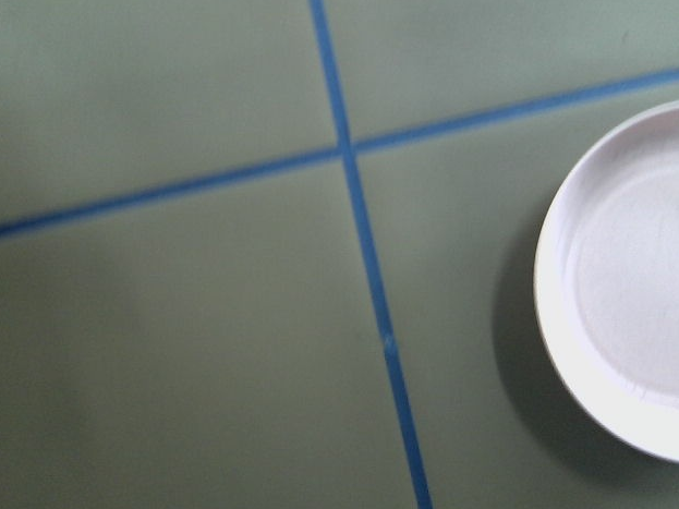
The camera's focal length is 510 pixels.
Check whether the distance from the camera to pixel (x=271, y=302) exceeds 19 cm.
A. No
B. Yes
B

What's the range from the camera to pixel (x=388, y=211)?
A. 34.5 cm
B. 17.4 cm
A

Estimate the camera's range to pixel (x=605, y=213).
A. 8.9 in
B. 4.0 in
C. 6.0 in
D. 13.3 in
D

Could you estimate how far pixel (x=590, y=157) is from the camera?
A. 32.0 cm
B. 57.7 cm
A

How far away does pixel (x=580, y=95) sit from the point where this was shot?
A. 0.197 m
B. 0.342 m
B

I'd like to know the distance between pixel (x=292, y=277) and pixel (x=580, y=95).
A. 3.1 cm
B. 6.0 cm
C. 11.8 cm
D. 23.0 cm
D

